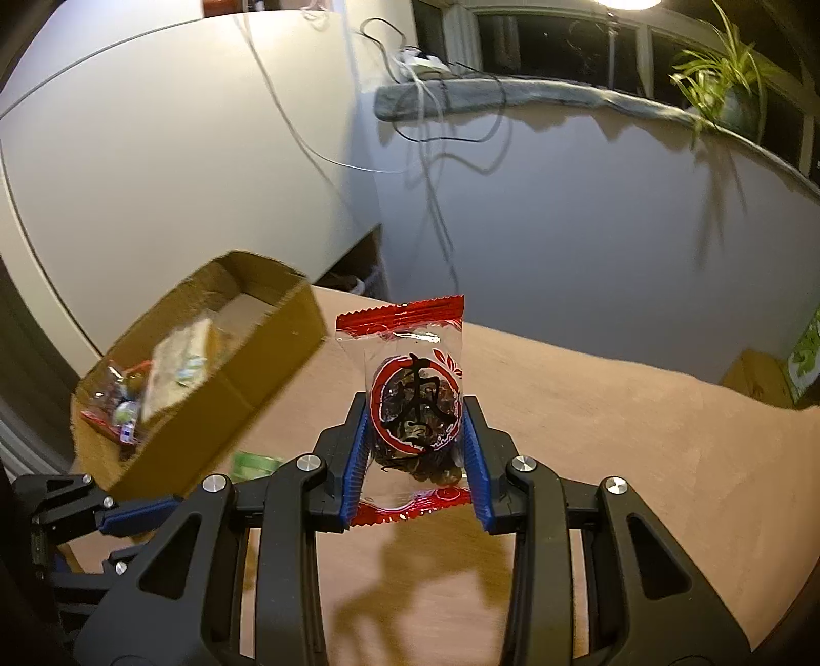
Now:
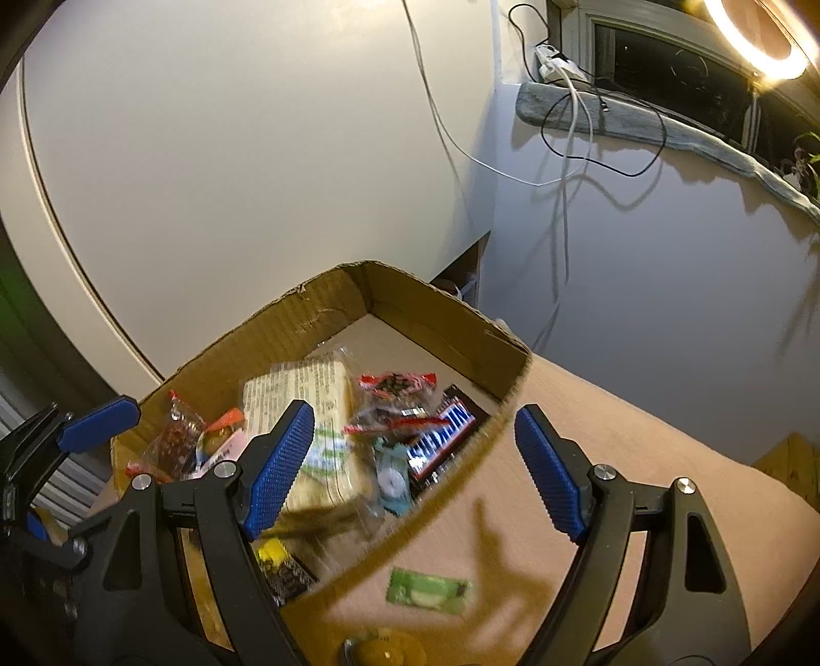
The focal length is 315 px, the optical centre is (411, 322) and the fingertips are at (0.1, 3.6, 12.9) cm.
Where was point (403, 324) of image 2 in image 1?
[270, 297]
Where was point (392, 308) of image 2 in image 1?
[259, 284]
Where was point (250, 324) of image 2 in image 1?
[158, 307]
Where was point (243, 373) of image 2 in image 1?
[156, 343]
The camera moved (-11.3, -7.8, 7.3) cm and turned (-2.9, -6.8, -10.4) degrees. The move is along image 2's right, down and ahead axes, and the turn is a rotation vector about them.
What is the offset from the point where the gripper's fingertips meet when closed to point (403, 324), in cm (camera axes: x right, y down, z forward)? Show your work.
Match in image 1: (270, 297)
Lens distortion: too large to triangulate
Depth by eye ≈ 26.4 cm
Right of the camera = (x - centre x) · depth / focal length = (403 - 411) · 26.4 / 315 = -0.7 cm
Down from the camera = (y - centre y) · depth / focal length = (324 - 322) · 26.4 / 315 = 0.2 cm
From the fingertips = (right, down, depth) - fingertips = (-0.7, 0.2, 26.4) - (0.1, 3.6, 12.9) = (-0.8, -3.4, 13.5) cm
Between the fingers? no
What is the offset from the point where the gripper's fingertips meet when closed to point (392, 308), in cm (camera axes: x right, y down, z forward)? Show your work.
Match in image 1: (259, 284)
Lens distortion: too large to triangulate
Depth by eye ≈ 26.6 cm
Right of the camera = (x - centre x) · depth / focal length = (392 - 411) · 26.6 / 315 = -1.6 cm
Down from the camera = (y - centre y) · depth / focal length = (308 - 322) · 26.6 / 315 = -1.2 cm
From the fingertips = (right, down, depth) - fingertips = (-1.6, -1.2, 26.6) - (0.1, 3.6, 12.9) = (-1.7, -4.8, 13.7) cm
Between the fingers? no
